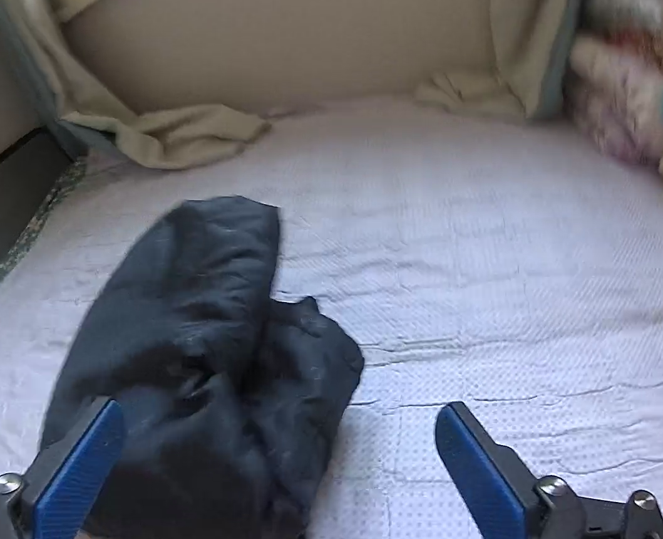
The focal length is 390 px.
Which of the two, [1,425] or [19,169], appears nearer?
[1,425]

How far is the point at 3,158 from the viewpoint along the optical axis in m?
0.85

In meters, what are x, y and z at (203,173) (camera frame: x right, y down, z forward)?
(-0.211, -0.165, 0.613)

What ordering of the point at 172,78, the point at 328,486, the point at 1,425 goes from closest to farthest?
the point at 328,486
the point at 1,425
the point at 172,78

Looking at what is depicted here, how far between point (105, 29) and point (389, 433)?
116.2 cm

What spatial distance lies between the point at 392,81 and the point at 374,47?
11.7 centimetres

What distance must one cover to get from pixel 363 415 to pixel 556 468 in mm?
132

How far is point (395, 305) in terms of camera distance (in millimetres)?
308

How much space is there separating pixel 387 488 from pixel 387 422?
4.6 centimetres

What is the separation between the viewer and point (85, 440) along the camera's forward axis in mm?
71

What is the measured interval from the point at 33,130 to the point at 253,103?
81.0 cm

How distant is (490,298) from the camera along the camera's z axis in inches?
11.44

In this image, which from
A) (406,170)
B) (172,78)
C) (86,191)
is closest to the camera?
(406,170)

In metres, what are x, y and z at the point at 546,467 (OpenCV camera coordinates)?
(0.130, 0.110, 0.178)

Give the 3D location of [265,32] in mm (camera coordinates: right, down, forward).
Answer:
(-143, -595, 825)

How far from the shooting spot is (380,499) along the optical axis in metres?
0.19

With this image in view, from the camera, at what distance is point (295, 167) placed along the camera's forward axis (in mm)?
545

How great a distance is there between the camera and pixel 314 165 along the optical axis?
0.53 metres

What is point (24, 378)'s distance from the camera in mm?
331

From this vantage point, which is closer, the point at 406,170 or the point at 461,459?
the point at 461,459

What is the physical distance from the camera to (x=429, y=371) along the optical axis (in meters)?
0.25

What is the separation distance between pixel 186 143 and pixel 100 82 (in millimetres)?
466

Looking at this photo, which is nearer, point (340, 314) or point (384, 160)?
point (340, 314)
